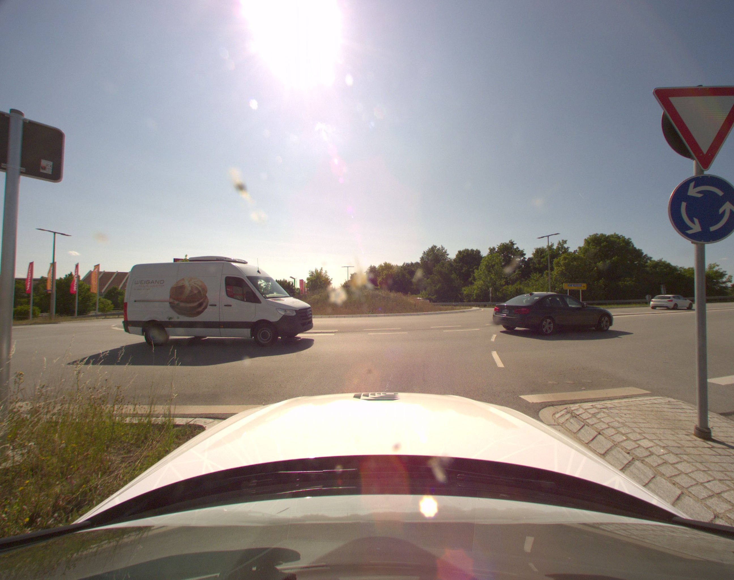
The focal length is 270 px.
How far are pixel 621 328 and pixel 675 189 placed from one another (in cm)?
1150

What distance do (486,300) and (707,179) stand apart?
47.0 metres

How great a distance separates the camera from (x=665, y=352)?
644 cm

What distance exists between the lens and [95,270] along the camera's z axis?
39.0 m

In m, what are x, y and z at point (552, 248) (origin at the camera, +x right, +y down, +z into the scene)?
(35.68, -7.80, 54.39)

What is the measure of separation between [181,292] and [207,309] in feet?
3.57

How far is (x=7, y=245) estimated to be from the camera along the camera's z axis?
7.47 feet

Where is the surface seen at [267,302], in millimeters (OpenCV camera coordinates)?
(-3117, 420, 8160)

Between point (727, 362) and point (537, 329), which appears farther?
point (537, 329)

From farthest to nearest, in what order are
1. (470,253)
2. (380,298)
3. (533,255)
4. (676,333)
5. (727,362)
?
(470,253)
(533,255)
(380,298)
(676,333)
(727,362)

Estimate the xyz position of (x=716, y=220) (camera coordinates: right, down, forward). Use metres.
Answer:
(3.02, -0.59, 2.41)

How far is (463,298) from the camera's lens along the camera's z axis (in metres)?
49.2

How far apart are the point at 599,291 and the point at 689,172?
49.3 m

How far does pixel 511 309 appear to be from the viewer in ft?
30.8

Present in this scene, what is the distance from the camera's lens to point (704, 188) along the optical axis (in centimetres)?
243

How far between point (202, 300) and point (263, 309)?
1.99 m

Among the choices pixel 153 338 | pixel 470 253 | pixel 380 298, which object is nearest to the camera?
pixel 153 338

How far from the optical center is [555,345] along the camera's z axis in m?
7.42

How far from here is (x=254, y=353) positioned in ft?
23.0

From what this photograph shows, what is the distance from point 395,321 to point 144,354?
10.1 metres

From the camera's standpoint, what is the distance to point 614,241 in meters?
51.5

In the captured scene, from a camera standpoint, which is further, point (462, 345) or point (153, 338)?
point (153, 338)

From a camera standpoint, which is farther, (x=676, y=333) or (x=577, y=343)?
(x=676, y=333)
